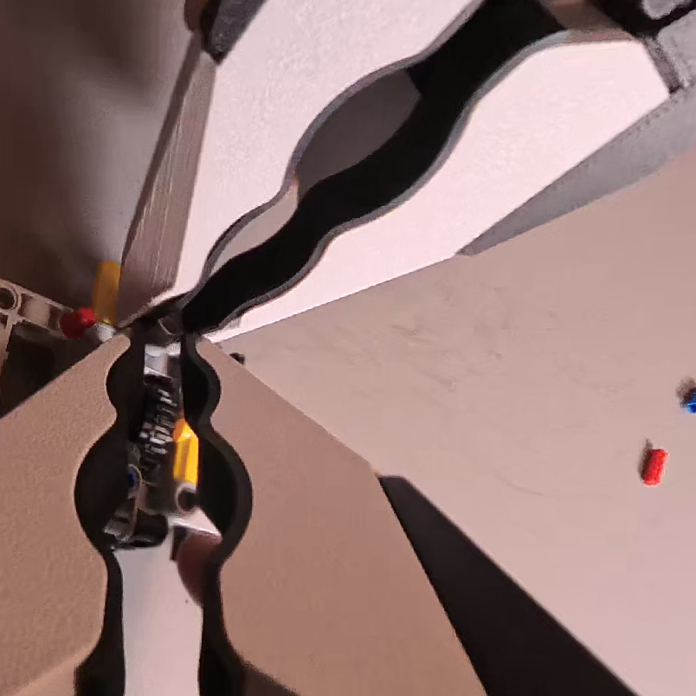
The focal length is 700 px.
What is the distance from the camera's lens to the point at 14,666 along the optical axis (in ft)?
0.198

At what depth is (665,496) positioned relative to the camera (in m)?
0.294

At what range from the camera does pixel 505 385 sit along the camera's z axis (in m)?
0.257

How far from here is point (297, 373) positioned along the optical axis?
0.668 feet

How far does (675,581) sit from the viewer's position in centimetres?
28.3
